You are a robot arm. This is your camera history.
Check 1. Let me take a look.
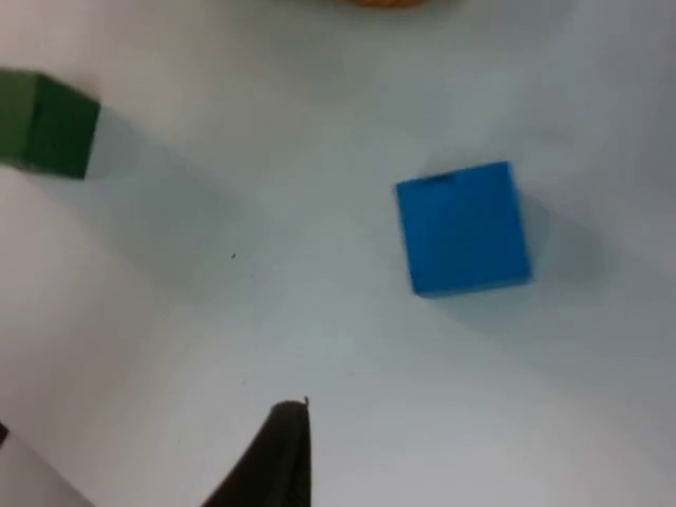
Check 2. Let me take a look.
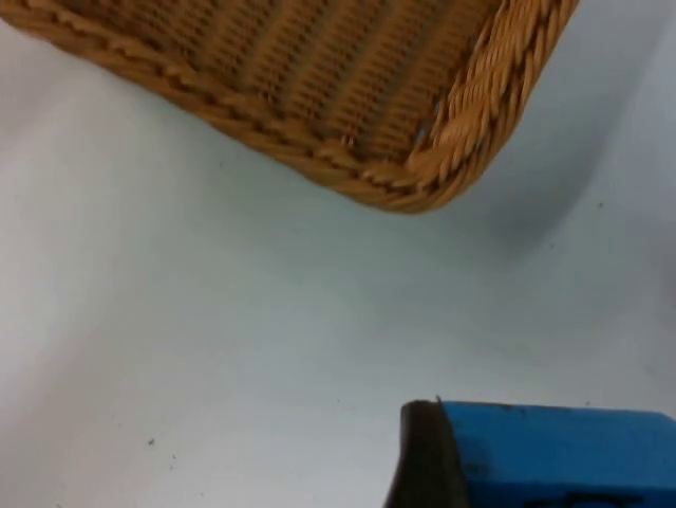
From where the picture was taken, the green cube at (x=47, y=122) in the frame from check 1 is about 341 mm away.
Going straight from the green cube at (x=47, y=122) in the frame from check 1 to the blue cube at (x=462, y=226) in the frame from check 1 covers 225 mm.
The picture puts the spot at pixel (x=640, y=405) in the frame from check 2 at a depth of 286 mm.
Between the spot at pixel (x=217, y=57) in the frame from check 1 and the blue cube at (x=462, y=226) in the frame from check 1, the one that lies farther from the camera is the spot at pixel (x=217, y=57) in the frame from check 1.
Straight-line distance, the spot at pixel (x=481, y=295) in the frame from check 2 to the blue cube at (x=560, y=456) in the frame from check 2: 203 mm.
